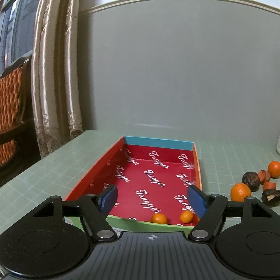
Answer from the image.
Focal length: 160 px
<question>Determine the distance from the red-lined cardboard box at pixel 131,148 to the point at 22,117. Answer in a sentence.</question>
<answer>As the crow flies, the red-lined cardboard box at pixel 131,148 to the point at 22,117 is 589 millimetres.</answer>
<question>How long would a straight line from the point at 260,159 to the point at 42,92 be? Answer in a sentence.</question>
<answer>The real-world distance between the point at 260,159 and the point at 42,92 is approximately 773 millimetres.</answer>
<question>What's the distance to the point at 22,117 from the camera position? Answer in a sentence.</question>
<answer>The distance from the camera to the point at 22,117 is 596 millimetres.</answer>
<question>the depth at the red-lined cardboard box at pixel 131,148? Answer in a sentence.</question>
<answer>The red-lined cardboard box at pixel 131,148 lies at roughly 381 millimetres from the camera.</answer>
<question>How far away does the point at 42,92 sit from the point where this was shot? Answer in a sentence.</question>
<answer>The point at 42,92 lies at roughly 516 millimetres from the camera.</answer>
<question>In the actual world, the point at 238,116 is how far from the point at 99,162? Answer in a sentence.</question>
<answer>The real-world distance between the point at 238,116 and the point at 99,162 is approximately 469 millimetres.</answer>
